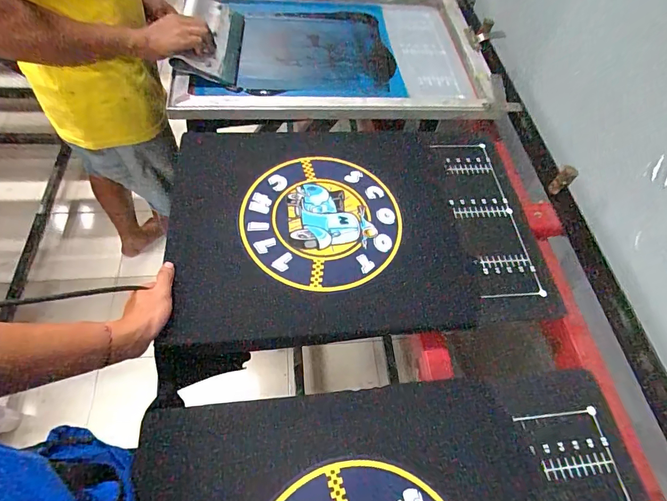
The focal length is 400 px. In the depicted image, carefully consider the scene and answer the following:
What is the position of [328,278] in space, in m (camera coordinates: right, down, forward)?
(-0.008, 0.042, 0.605)

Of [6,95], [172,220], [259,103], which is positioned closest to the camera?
[259,103]

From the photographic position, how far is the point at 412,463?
0.48 metres

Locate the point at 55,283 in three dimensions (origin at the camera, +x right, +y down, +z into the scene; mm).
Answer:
(-1083, 128, 1576)

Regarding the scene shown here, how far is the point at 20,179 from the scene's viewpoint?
1.90m

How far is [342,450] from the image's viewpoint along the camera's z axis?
1.591ft

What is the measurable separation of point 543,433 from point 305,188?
502mm

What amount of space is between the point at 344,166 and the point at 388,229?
15.6 centimetres

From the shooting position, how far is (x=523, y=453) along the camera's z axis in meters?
0.50

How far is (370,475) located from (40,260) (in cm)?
165.6

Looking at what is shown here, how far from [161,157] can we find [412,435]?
828 mm

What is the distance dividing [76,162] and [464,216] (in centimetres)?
193.4

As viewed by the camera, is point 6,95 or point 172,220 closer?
point 172,220

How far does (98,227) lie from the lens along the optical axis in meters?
1.72

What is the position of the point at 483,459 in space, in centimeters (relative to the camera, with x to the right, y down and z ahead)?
(18.3, 25.5, 49.1)

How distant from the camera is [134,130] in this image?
0.89m

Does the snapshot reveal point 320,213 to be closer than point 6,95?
Yes

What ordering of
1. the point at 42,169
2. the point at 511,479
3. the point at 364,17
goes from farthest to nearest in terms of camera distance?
the point at 42,169, the point at 364,17, the point at 511,479

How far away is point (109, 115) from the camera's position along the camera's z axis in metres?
0.83

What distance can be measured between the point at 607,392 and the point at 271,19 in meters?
1.04

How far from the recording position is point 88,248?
5.269 ft

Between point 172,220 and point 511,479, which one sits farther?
point 172,220

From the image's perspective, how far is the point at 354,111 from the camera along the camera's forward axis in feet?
2.61
